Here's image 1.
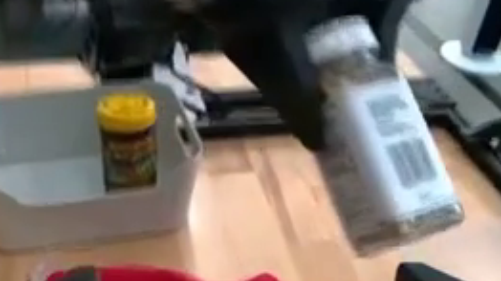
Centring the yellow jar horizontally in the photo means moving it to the right.
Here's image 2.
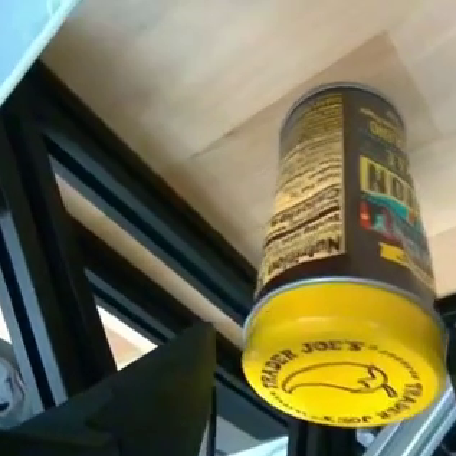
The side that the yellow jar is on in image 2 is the right.
